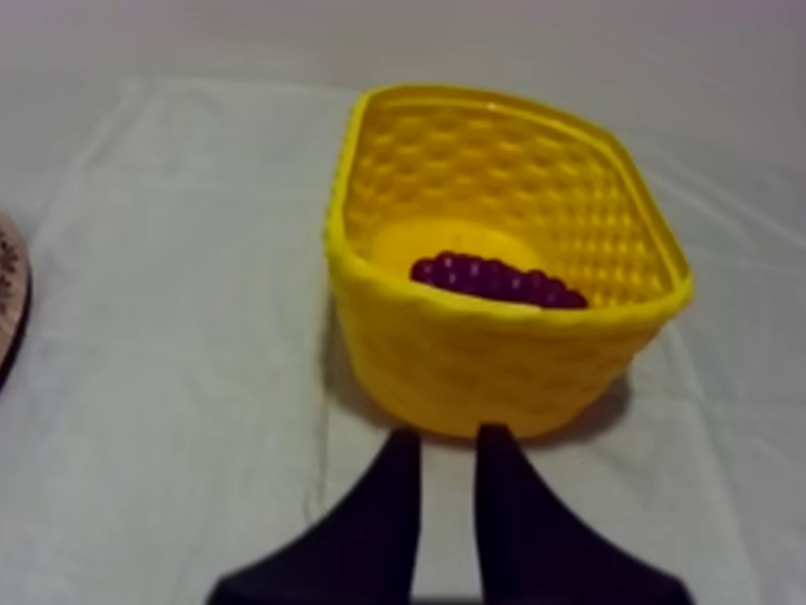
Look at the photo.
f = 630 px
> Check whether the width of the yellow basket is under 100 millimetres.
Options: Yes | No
No
